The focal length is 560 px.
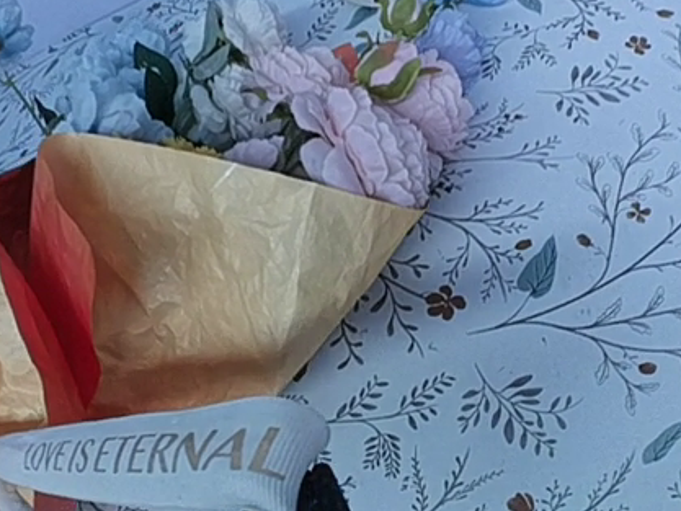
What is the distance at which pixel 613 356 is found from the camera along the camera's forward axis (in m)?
0.227

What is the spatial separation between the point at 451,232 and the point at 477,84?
0.351 ft

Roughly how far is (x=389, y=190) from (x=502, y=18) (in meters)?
0.198

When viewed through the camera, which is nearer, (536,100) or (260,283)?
(260,283)

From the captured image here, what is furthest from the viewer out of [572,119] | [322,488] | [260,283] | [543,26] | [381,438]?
[543,26]

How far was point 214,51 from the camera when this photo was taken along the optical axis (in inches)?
12.47

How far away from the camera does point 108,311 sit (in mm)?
231

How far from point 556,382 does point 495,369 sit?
0.094 feet

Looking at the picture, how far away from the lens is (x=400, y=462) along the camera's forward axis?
0.237m

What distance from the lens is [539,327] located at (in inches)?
9.69

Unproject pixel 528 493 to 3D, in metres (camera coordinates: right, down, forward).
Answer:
(0.080, 0.101, 0.212)

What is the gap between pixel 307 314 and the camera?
0.228 m

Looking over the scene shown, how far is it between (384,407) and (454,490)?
0.052 metres

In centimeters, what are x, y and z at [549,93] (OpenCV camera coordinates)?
(12.6, -9.3, 30.6)

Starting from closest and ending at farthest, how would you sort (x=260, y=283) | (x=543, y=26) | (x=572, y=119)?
(x=260, y=283), (x=572, y=119), (x=543, y=26)

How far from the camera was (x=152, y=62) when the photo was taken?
29.8 centimetres

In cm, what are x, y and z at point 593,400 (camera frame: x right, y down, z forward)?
(11.0, 6.5, 22.1)

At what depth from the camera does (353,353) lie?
27.2 centimetres

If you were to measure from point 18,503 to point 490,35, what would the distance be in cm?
38.7

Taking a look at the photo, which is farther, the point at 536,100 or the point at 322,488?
the point at 536,100

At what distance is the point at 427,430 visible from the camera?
0.792ft

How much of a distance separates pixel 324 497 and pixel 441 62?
250 millimetres
